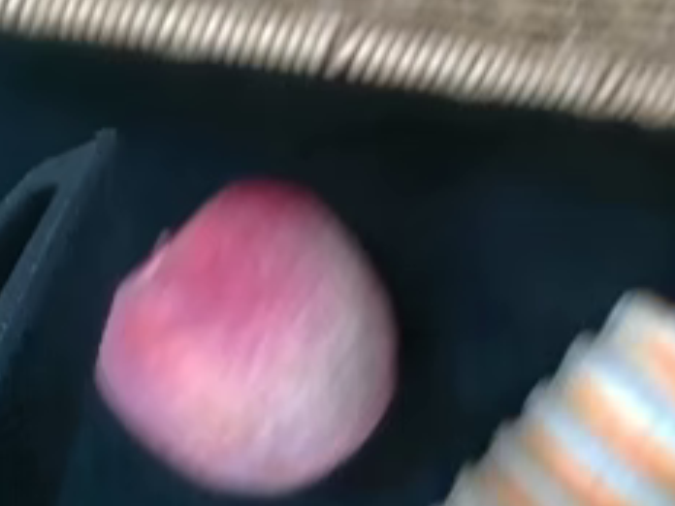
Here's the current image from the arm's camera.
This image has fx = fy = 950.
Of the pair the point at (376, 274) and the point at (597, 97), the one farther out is the point at (376, 274).
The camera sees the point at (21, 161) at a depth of 0.27 m.
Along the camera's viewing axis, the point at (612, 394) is 0.23 m out.
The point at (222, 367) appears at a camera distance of 0.21 m.
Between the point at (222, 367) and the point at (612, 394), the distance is 0.10 m.
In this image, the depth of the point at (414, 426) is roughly 0.27 m.
